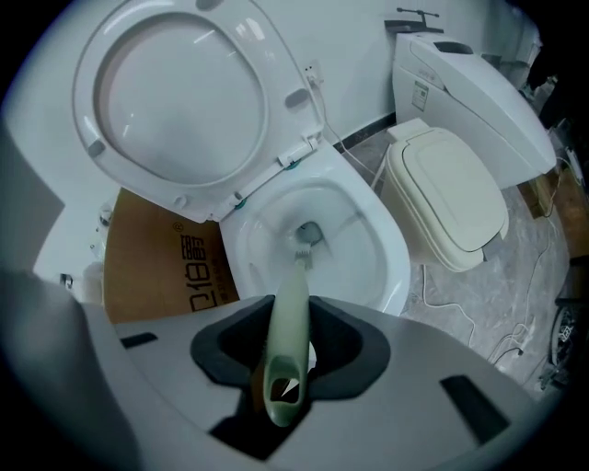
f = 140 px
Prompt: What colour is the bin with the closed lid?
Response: The bin is cream.

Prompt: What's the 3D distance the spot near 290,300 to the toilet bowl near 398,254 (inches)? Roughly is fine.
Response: 8 inches.

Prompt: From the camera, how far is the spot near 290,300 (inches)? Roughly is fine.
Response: 4 inches.

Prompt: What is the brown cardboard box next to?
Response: It is next to the open toilet.

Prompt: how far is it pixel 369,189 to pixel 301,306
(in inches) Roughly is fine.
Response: 9 inches.

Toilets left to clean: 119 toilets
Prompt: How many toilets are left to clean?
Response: 119 toilets

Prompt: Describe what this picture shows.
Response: A gripper holds a pale green tool over an open white toilet, with a cardboard box on one side and a lidded bin on the other.

